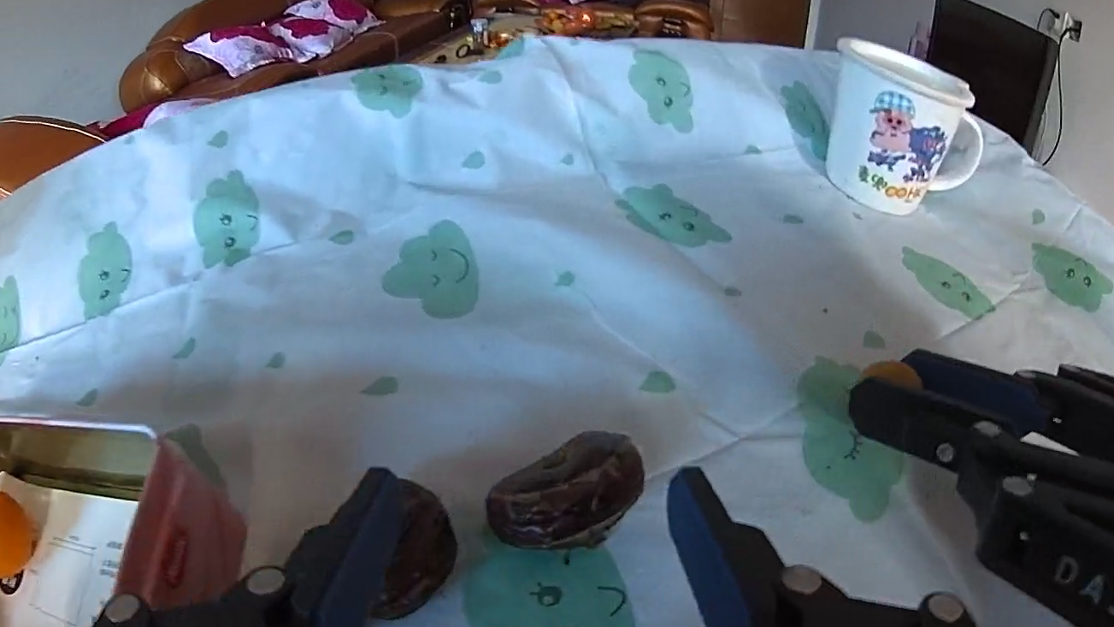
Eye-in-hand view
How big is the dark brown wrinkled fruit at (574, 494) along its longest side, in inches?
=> 1.7
